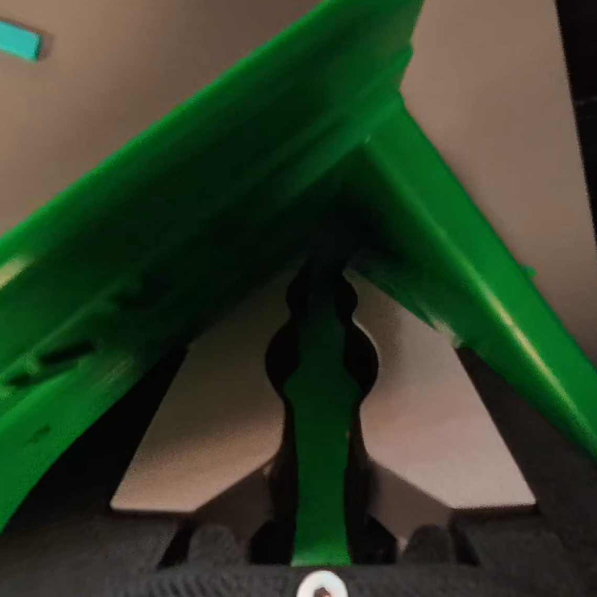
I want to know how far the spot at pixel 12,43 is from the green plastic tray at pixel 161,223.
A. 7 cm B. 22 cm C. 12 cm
C. 12 cm
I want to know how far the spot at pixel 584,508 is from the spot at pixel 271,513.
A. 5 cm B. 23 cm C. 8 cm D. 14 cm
A. 5 cm
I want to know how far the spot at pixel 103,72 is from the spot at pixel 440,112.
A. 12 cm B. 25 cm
A. 12 cm
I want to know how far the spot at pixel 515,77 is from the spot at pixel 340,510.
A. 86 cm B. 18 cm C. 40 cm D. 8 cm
B. 18 cm
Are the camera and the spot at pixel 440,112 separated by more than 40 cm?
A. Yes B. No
B. No
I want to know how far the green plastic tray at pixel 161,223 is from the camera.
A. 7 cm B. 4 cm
A. 7 cm
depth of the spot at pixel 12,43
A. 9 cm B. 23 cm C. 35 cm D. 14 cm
D. 14 cm
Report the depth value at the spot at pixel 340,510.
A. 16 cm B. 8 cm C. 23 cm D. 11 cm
A. 16 cm
